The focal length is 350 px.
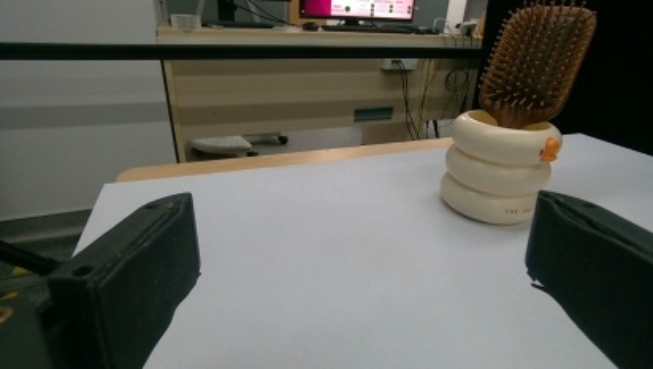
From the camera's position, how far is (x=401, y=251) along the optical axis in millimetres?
308

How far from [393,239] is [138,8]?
1.230 meters

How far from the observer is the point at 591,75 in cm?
103.2

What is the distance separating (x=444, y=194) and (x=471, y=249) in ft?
0.268

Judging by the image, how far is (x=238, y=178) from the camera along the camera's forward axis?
1.400ft

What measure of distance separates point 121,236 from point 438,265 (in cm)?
26.8

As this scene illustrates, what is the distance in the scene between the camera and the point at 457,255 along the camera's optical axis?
30.5 cm

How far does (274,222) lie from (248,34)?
1.162 m

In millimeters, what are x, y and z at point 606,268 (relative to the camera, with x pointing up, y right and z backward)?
(-17, 56, -69)

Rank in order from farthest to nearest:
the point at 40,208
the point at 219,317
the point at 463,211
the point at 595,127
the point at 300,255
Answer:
the point at 40,208
the point at 595,127
the point at 463,211
the point at 300,255
the point at 219,317

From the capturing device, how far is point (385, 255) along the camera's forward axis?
0.301 m

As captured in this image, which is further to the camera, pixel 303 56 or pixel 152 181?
pixel 303 56

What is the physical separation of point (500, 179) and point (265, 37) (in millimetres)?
1226

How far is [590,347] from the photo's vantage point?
22.1cm

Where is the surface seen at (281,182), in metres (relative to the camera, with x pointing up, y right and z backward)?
(0.002, -0.055, -0.420)

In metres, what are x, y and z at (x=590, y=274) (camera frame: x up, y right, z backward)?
(-0.019, 0.056, -0.072)

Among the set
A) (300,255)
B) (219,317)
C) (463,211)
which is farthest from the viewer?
(463,211)

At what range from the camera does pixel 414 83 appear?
5.429ft

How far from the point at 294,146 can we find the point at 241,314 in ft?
6.609

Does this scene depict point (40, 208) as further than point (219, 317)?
Yes

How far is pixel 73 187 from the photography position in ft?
4.215

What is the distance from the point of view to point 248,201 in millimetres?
377

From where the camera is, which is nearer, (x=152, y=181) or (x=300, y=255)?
(x=300, y=255)
